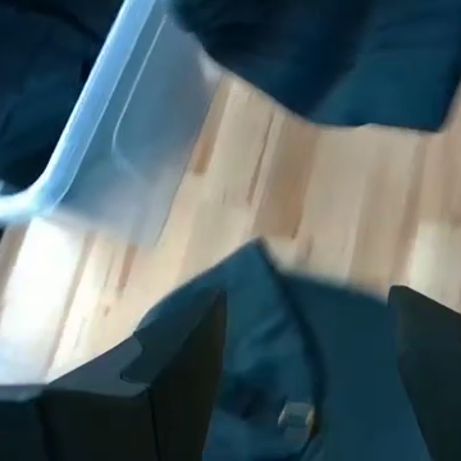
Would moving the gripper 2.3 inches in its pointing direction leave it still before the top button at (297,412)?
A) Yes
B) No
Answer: A) Yes
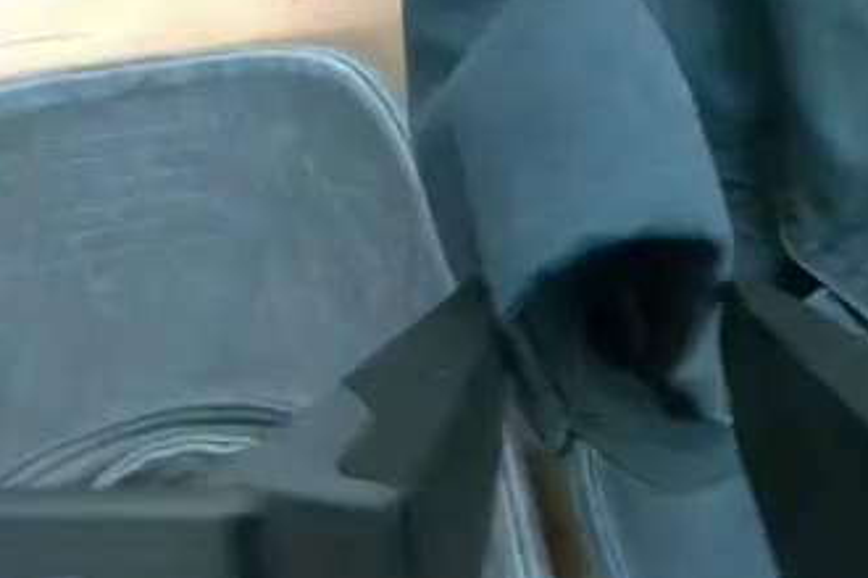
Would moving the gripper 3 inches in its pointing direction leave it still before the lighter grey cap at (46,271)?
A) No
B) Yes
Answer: A) No
